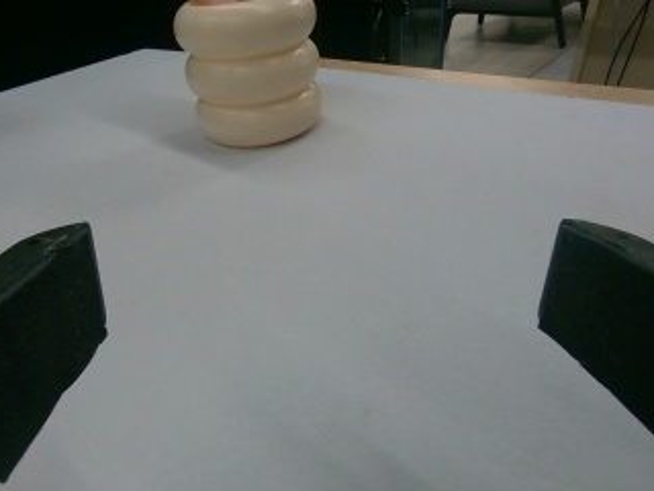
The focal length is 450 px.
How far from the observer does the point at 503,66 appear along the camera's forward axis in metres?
2.766

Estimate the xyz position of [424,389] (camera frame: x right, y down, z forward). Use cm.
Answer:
(3.4, 5.1, 16.0)

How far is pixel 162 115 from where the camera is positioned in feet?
1.370

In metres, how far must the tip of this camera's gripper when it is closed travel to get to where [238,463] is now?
0.075

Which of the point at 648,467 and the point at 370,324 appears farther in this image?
the point at 370,324

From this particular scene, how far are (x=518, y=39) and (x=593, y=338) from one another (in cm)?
369.0

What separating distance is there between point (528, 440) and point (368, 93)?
0.346 m

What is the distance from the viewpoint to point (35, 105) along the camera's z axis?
19.00 inches

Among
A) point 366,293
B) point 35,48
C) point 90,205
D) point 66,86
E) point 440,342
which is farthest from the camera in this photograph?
point 35,48

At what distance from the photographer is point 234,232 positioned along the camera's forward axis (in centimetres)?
24.8

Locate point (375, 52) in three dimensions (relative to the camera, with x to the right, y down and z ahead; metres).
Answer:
(0.169, -0.691, 1.605)

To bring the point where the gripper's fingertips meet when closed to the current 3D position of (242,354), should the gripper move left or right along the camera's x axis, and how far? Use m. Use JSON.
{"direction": "left", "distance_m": 0.033}

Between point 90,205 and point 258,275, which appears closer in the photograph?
point 258,275

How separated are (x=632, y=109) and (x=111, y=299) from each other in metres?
0.374

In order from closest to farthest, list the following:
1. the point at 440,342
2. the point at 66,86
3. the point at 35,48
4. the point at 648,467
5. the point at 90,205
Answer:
the point at 648,467
the point at 440,342
the point at 90,205
the point at 66,86
the point at 35,48

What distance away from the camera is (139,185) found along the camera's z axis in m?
0.303

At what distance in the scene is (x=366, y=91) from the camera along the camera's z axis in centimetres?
43.0

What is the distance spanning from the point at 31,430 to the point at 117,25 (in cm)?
94.5

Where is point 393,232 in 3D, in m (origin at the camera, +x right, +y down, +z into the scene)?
(0.034, -0.007, 0.238)

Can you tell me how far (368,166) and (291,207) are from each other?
0.068m

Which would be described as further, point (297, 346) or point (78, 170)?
point (78, 170)

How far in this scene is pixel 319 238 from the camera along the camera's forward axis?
0.238 m

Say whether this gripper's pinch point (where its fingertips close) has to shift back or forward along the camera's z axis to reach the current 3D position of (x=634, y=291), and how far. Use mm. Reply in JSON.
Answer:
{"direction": "back", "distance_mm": 38}

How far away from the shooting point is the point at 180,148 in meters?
0.350

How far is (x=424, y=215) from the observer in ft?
0.814

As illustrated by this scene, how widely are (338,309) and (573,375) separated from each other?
8.9 centimetres

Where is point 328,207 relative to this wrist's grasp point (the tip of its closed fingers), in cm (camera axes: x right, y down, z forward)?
(0.1, -2.9, 14.9)
